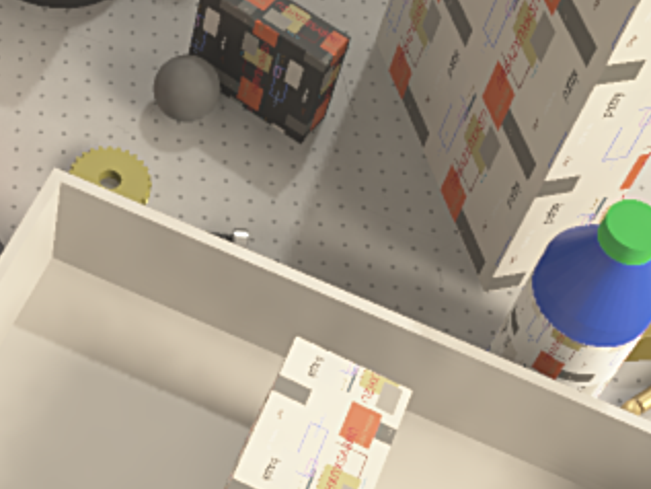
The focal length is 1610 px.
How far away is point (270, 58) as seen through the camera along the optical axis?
0.934 metres

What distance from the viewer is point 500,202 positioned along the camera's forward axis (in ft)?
2.953

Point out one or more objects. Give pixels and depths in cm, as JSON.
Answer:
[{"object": "ball", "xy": [185, 89], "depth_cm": 93.2}, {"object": "bottle", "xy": [588, 298], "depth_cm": 80.1}]

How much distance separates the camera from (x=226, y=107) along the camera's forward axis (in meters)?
0.976

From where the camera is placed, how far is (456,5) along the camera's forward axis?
0.912 meters

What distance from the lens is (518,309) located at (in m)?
0.849
